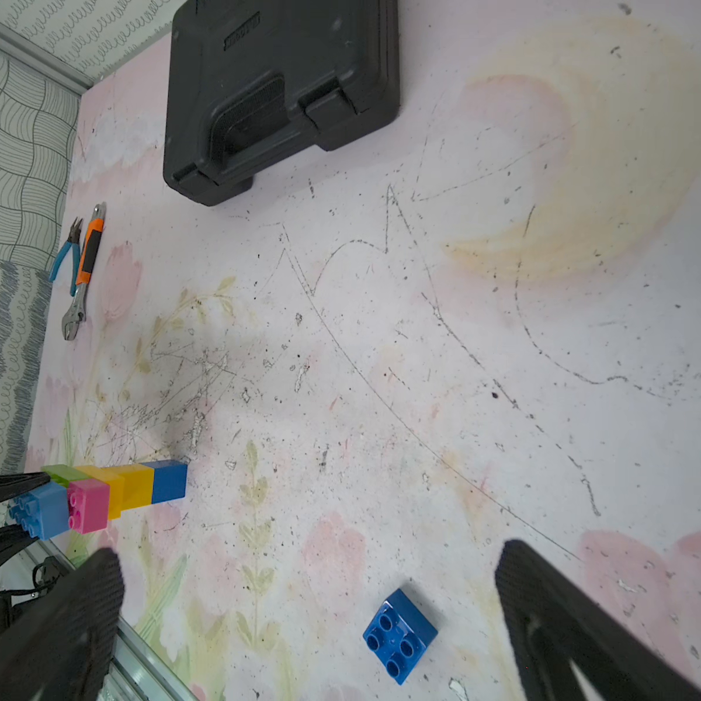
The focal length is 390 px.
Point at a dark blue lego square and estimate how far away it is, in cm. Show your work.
Position in the image: (401, 631)
Opposite edges: (378, 657), (421, 614)
Size in pixels = sqrt((421 - 378)**2 + (657 - 614)**2) = 61 px
Actual size ~ 3.7 cm
Distance = focal length * actual size / size in pixels = 390 * 3.7 / 61 = 23.7 cm
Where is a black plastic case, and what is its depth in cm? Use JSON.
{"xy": [284, 71], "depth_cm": 29.4}
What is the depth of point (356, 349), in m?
0.303
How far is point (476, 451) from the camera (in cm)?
24.2
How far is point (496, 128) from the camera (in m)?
0.257
